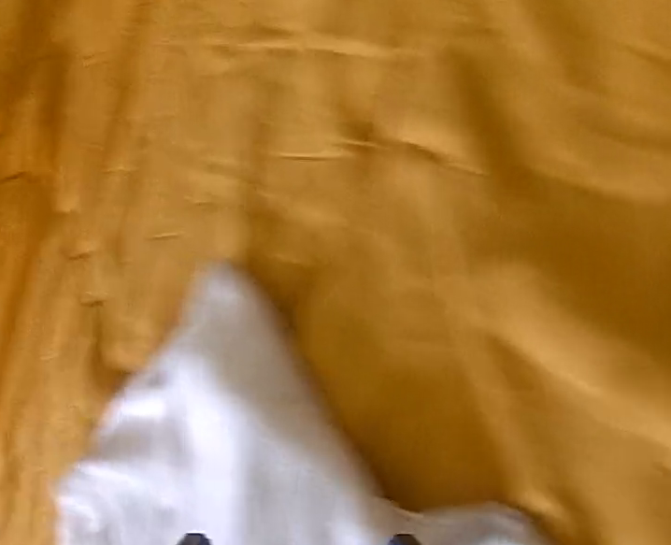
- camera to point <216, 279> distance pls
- 367 mm
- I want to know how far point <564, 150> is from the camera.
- 202 mm
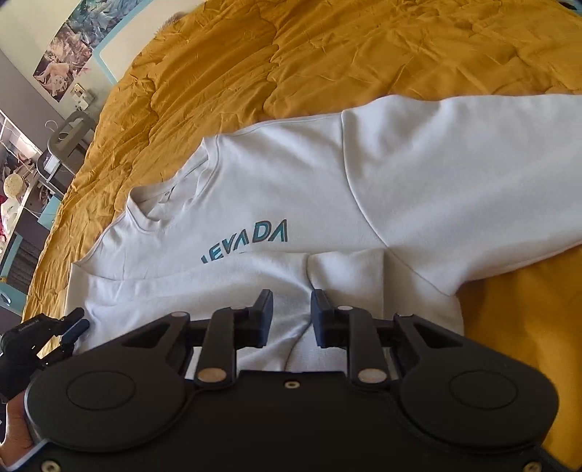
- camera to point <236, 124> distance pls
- 351 mm
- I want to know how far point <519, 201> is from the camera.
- 118 mm
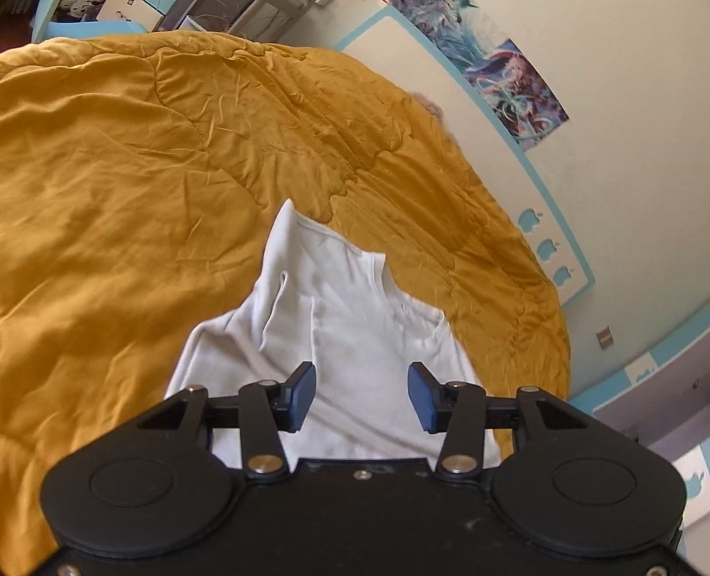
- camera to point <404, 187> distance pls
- 799 mm
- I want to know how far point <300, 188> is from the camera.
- 451 mm
